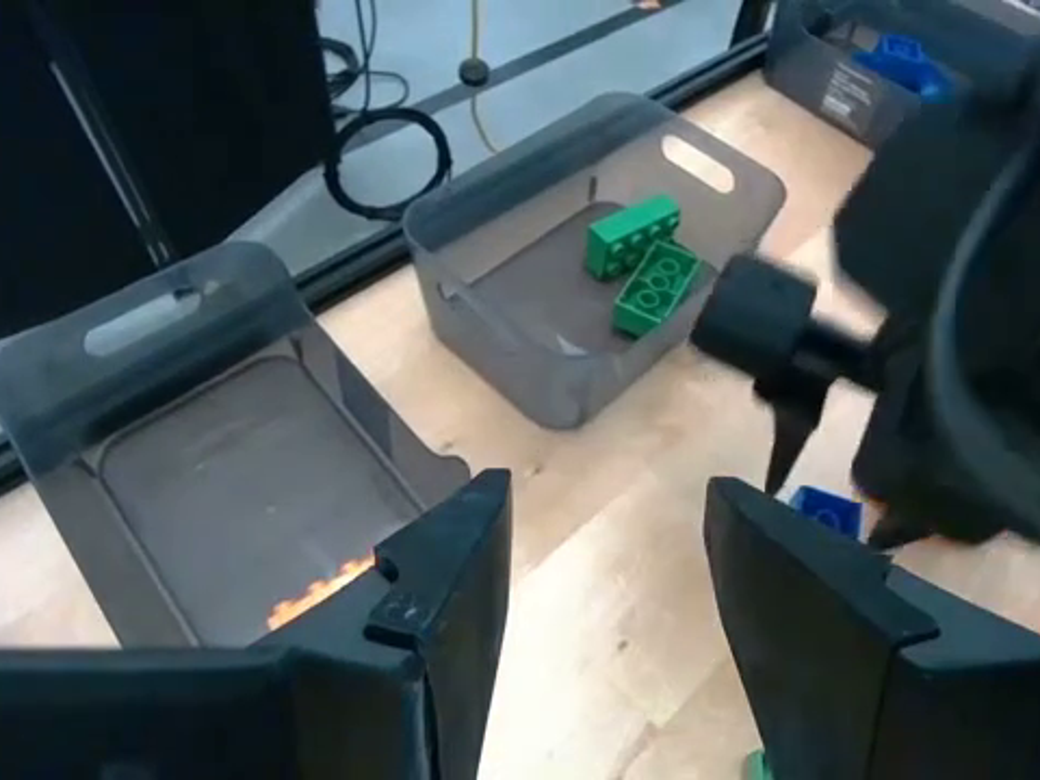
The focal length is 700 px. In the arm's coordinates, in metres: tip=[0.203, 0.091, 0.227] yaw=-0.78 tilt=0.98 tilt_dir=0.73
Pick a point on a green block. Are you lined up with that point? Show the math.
Green block: at (622, 235)
Going straight down, the gripper lands at: (516, 766)
Gap right in the picture ≈ 0.056 m
Gap up in the picture ≈ 0.293 m
Picture right, in the arm's axes = (cos(yaw), sin(yaw)) = (cos(-0.78), sin(-0.78)) = (0.711, -0.703)
Picture up, in the arm's axes = (-sin(yaw), cos(yaw)) = (0.703, 0.711)
Move = gap right · picture right + gap up · picture up = 0.056 · (0.711, -0.703) + 0.293 · (0.703, 0.711) = (0.246, 0.169) m
Target = tip + move = (0.203, 0.091) + (0.246, 0.169) = (0.449, 0.260) m
Distance to move = √(0.246² + 0.169²) = 0.298 m
Lined up (within 0.02 m)? 0.298 ≥ 0.02, so no
